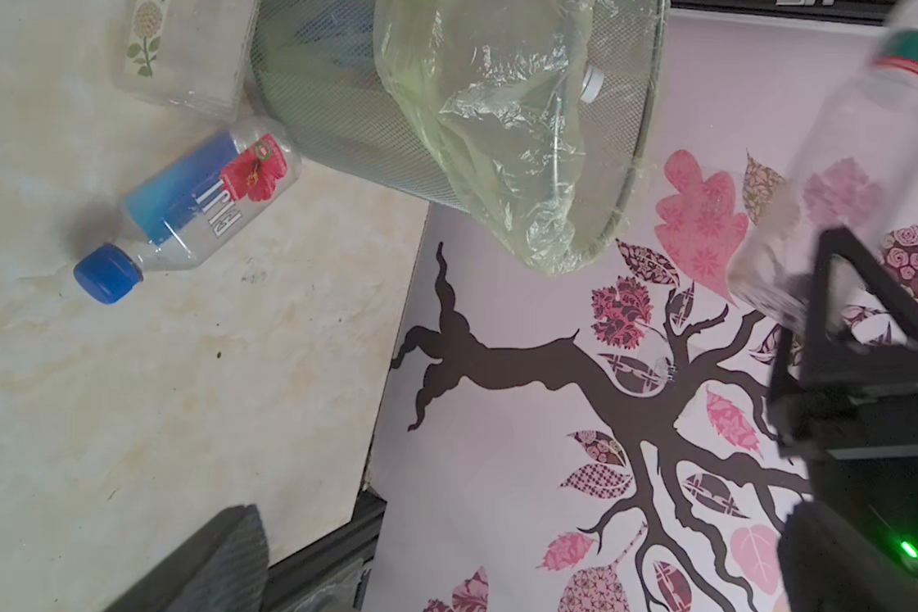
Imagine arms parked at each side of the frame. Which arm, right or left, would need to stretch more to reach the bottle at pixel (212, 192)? right
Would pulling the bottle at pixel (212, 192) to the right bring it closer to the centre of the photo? yes
